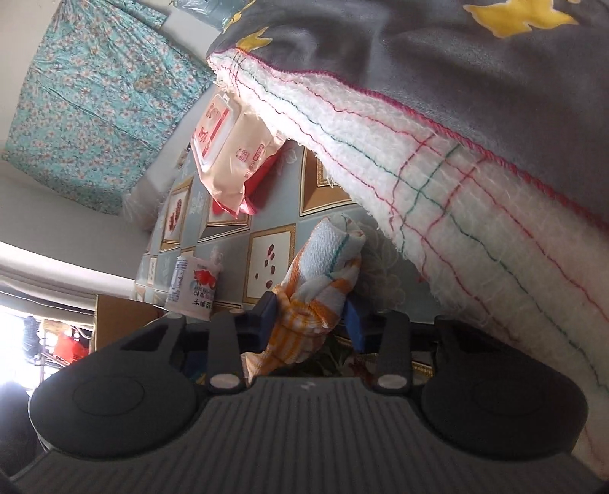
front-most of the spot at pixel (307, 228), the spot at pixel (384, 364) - The spot at pixel (384, 364)
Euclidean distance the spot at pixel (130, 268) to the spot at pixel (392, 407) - 1.843 m
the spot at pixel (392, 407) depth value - 0.049 m
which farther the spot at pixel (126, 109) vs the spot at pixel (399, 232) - The spot at pixel (126, 109)
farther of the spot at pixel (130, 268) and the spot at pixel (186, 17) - The spot at pixel (130, 268)
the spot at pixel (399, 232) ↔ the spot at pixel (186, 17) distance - 1.714 m
